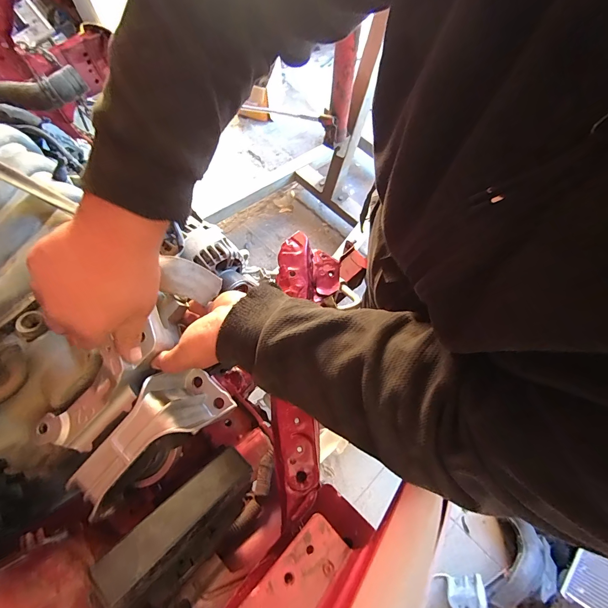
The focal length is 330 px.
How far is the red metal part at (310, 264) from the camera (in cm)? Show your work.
Edge pixels: (302, 232), (302, 298)
Real span ≈ 9.4 cm
Apparent span = 298 − 232 = 66 px
Depth = focal length × real span / apparent span = 330 × 9.4 / 66 = 47.0 cm
